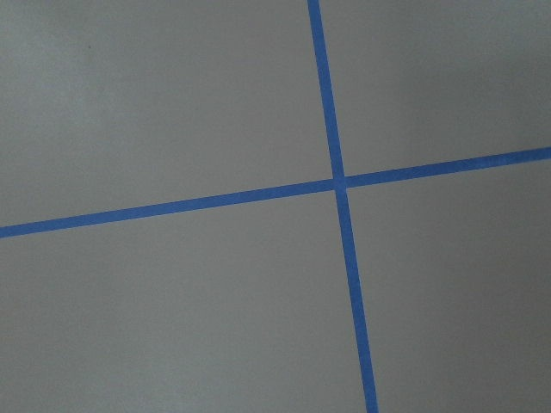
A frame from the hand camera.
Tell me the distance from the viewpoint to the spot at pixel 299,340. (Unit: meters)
0.344 meters
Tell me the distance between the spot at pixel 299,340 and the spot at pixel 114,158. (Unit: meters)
0.230 meters
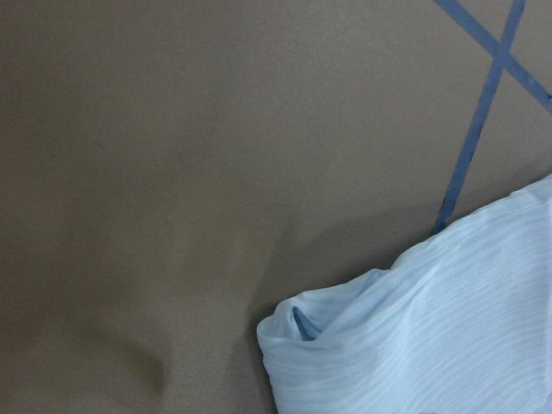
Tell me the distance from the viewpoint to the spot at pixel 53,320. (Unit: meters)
0.134 meters
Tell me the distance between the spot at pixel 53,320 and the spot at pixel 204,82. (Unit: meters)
0.100 meters
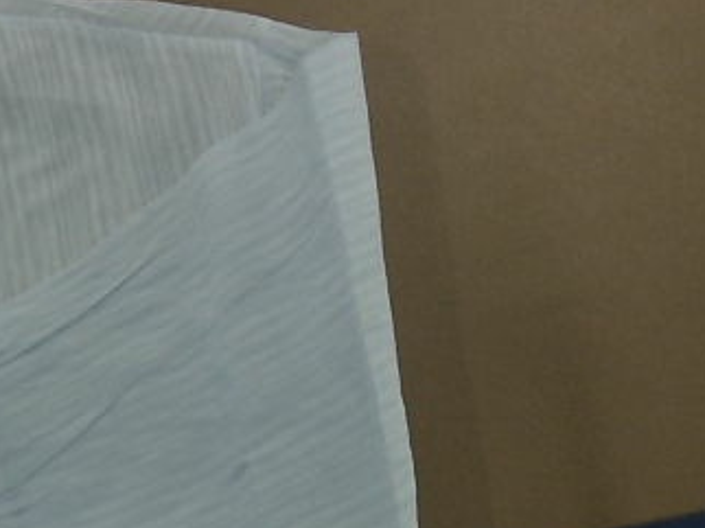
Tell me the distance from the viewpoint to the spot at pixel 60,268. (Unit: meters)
0.357 meters
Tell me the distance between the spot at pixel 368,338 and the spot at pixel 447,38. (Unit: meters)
0.112 meters
